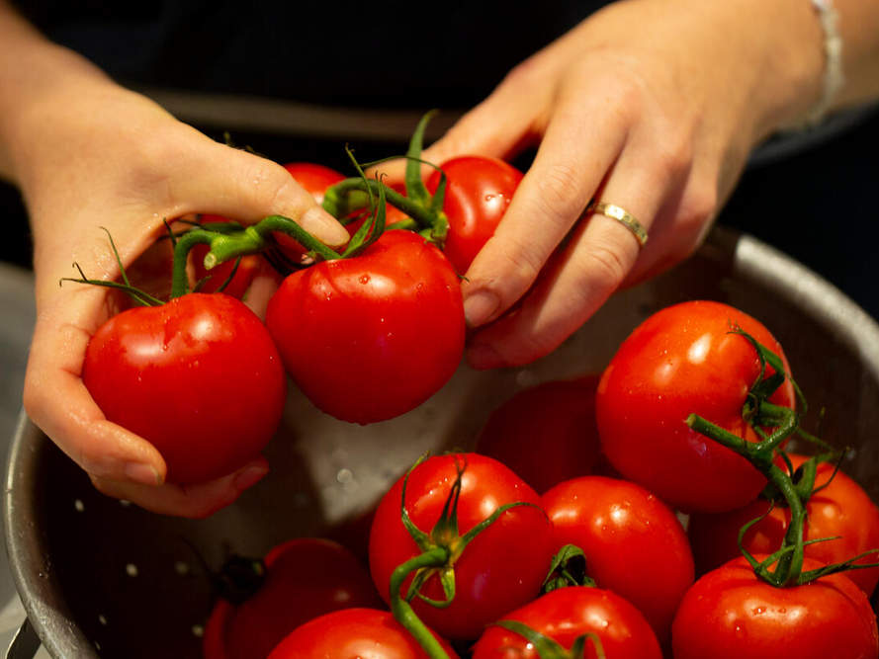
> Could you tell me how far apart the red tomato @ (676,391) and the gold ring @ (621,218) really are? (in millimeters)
67 mm
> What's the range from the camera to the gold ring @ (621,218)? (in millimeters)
458 mm
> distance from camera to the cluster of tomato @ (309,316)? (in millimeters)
402 mm
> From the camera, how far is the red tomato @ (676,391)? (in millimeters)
423 mm
